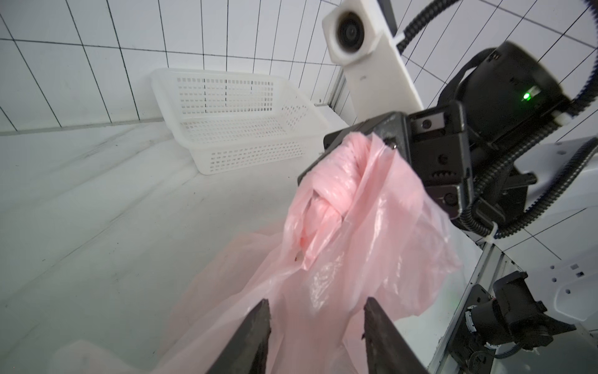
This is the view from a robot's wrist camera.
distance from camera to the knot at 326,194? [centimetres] 8.9 cm
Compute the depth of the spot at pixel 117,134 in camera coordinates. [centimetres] 42.4 cm
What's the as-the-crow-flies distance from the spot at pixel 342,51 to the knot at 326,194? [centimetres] 10.5 cm
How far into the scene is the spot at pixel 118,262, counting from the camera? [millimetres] 294 mm
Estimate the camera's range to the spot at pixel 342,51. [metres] 0.142 m
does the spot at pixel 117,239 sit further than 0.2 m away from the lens yes
